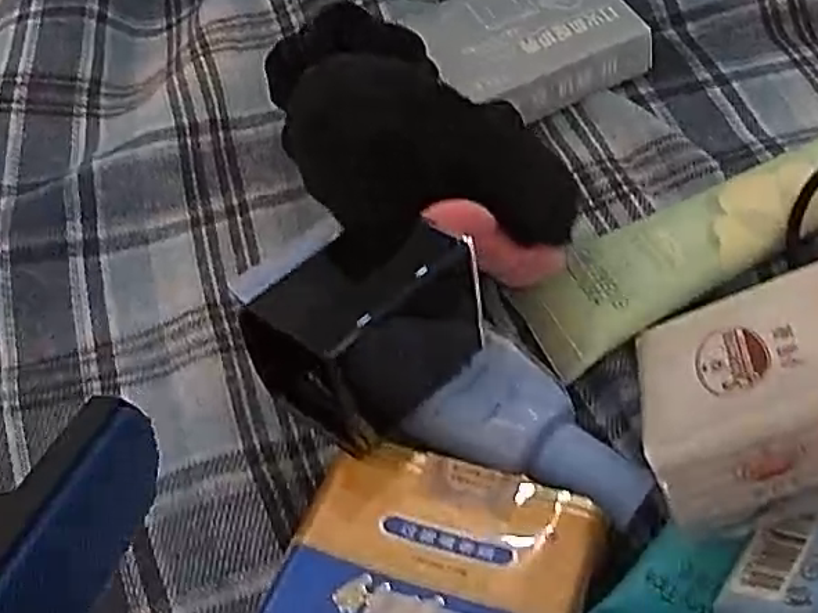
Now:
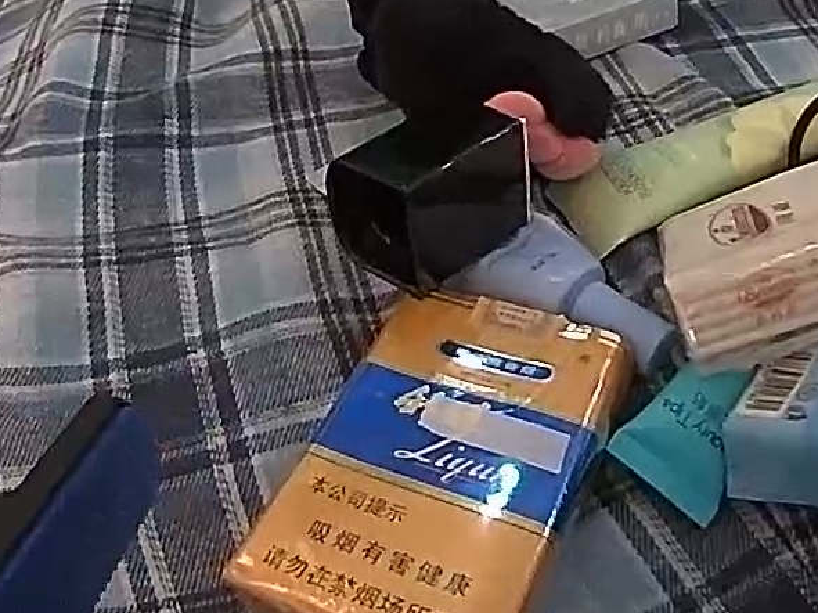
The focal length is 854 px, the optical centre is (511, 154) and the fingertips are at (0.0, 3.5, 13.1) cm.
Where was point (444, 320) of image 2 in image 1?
[388, 488]
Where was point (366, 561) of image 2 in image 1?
out of view
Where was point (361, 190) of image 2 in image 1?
[278, 343]
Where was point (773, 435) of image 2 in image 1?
out of view
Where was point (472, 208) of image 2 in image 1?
[417, 323]
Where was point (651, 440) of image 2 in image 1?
out of view
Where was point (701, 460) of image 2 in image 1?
out of view
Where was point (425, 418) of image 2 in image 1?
out of view
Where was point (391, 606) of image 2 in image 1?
out of view
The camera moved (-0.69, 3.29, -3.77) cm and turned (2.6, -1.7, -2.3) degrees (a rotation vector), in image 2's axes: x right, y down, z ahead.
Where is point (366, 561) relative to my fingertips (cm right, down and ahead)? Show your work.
Same point in image 1: out of view, so can't triangulate
Depth: about 14.0 cm
Right of the camera: about -2.6 cm
Down from the camera: about 7.3 cm
From the fingertips = (right, down, depth) - fingertips = (-2.6, 7.3, 14.0) - (0.0, 3.5, 13.1) = (-2.6, 3.8, 0.9) cm
Would the fingertips close on that exact spot? no
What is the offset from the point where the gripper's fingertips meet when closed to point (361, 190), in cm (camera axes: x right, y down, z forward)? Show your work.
Same point in image 1: (278, 343)
Lens distortion: small
With the camera's turn undone = (278, 343) rotated by (-2.6, 1.7, 2.3) degrees = (294, 373)
Disparity in y = 373 - 190 = 183 px
Pixels from centre = 373 - 154 = 219 px
Depth = (focal length * move down - pixels from centre * move ahead) / disparity = (854 * 3.29 - 219 * (-3.77)) / 183 = (2809.66 - (-825.63)) / 183 = 3635.29 / 183 = 19.9 cm
Right of the camera = (x - centre x) * depth / focal length = (361 - 511) * 19.9 / 854 = -3.5 cm
Down from the camera = (y - centre y) * depth / focal length = (190 - 154) * 19.9 / 854 = 0.8 cm
From the fingertips = (right, down, depth) - fingertips = (-3.5, 0.8, 19.9) - (0.0, 3.5, 13.1) = (-3.5, -2.7, 6.8) cm
Would the fingertips close on that exact spot? no
